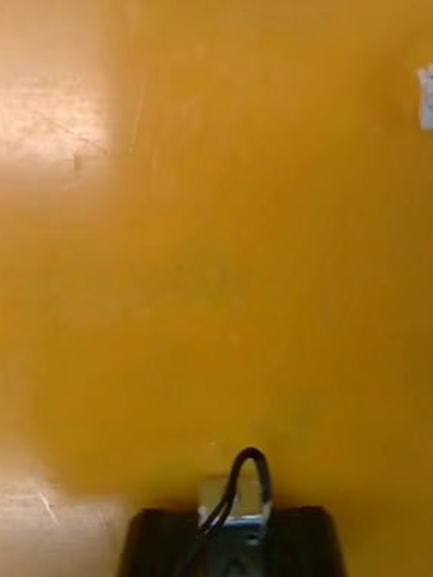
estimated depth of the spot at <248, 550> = 9.9 centimetres
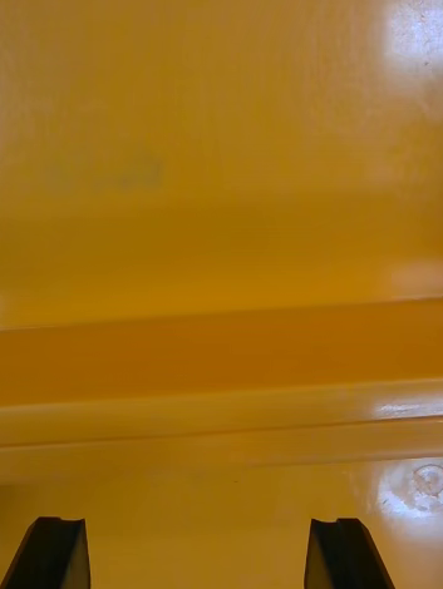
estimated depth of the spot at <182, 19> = 18.9 centimetres
